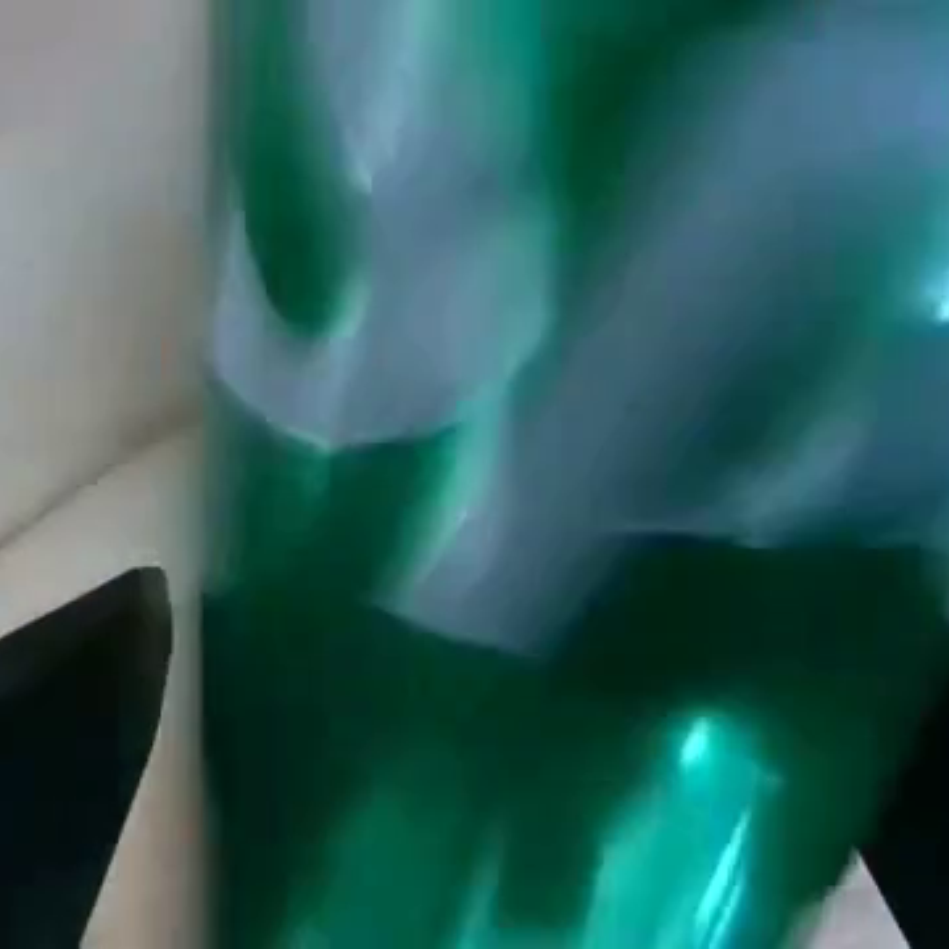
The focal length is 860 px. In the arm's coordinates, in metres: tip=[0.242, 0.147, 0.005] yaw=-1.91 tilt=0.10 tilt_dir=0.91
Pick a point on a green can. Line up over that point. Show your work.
Green can: at (573, 528)
Spot straight below the gripper: (496, 599)
Offset right in the picture ≈ 0.009 m
Offset up in the picture ≈ 0.010 m
Picture right, in the arm's axes = (cos(yaw), sin(yaw)) = (cos(-1.91), sin(-1.91)) = (-0.333, -0.943)
Picture up, in the arm's axes = (-sin(yaw), cos(yaw)) = (0.943, -0.333)
Move = offset right · picture right + offset up · picture up = 0.009 · (-0.333, -0.943) + 0.010 · (0.943, -0.333) = (0.006, -0.012) m
Goal = tip + move = (0.242, 0.147) + (0.006, -0.012) = (0.248, 0.135) m
Length of the move = √(0.006² + (-0.012)²) = 0.013 m
Lined up before moving (within 0.02 m)? 0.013 < 0.02, so yes
